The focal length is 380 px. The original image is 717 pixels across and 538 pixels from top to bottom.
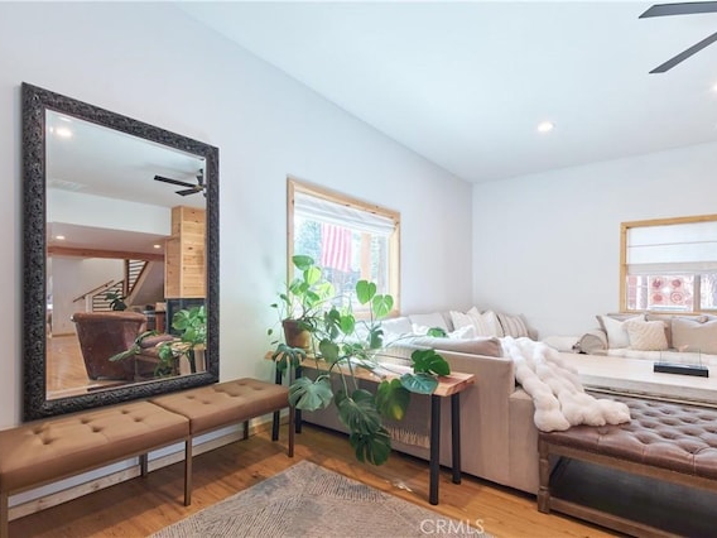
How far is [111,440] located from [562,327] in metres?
5.68

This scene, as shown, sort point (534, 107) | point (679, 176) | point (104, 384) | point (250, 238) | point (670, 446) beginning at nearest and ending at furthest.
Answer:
point (670, 446) < point (104, 384) < point (250, 238) < point (534, 107) < point (679, 176)

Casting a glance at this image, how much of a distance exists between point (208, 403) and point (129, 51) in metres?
2.17

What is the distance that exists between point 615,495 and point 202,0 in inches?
154

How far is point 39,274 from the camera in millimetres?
1879

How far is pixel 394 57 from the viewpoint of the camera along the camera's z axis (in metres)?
2.99

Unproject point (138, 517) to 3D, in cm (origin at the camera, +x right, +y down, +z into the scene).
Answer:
(-111, 124, 188)

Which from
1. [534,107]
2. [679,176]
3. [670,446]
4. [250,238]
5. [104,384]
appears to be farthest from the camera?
[679,176]

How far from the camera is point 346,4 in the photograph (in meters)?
2.46

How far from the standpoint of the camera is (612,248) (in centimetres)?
533

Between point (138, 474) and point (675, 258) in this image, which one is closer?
point (138, 474)

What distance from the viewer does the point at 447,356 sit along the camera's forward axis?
8.10 ft

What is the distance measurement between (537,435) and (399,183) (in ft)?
11.0

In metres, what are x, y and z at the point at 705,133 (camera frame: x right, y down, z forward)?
(3.94, -1.55, 4.48)

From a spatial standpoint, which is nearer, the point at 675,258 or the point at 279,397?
the point at 279,397

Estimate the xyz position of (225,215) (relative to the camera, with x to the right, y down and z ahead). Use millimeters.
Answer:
(-989, -397, 2796)

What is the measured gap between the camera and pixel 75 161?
2.07 m

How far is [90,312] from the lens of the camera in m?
2.13

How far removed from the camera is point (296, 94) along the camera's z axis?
339cm

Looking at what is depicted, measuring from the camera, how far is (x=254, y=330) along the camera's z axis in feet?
9.81

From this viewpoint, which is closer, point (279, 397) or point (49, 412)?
point (49, 412)

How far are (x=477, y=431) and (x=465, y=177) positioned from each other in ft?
15.3

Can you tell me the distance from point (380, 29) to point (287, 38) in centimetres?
69
